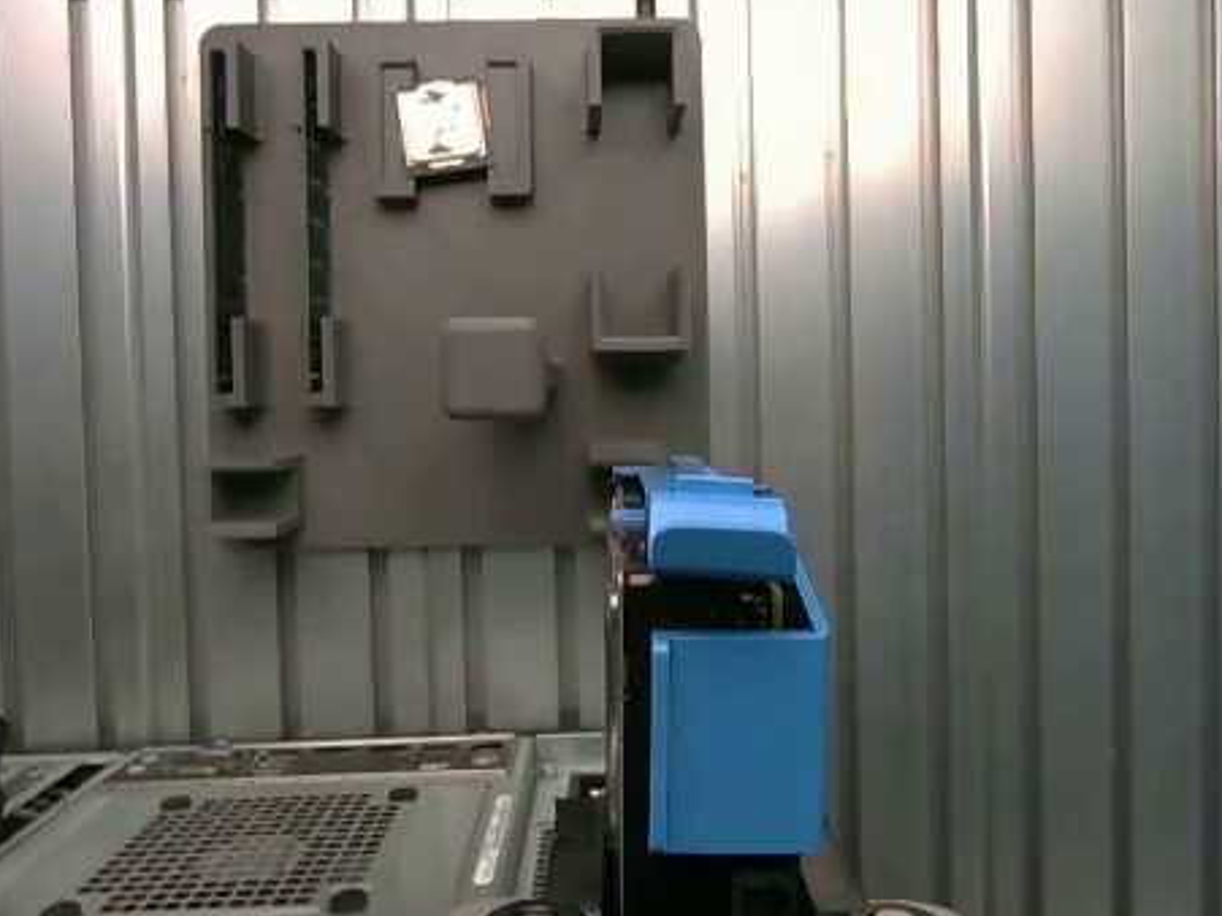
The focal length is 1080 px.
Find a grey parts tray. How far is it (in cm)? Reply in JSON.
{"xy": [456, 258], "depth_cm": 44.3}
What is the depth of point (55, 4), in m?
0.45
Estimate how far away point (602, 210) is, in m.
0.45
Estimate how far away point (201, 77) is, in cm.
41.7
